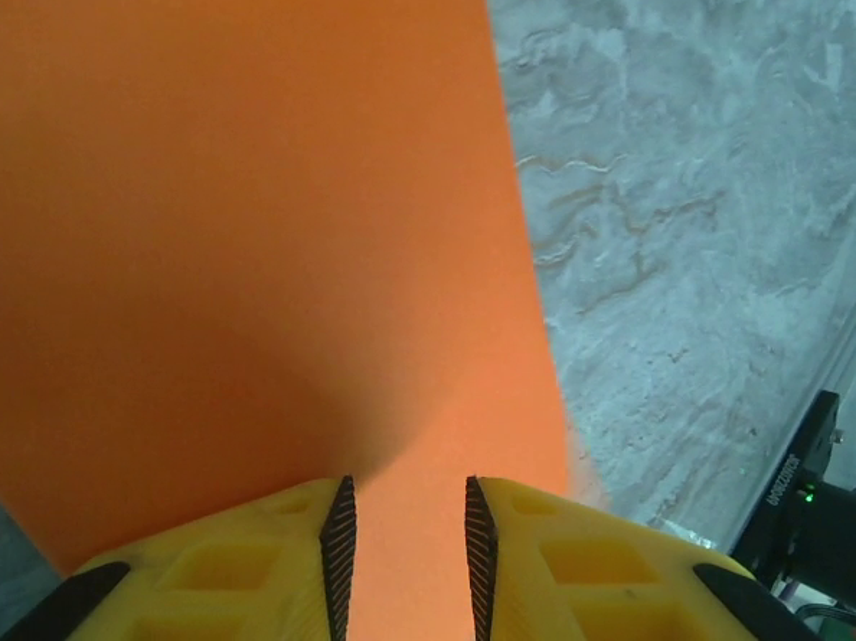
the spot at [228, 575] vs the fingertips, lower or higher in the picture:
lower
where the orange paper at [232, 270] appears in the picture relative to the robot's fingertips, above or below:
above
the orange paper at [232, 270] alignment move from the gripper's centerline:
0.024 m to the left / 0.043 m up
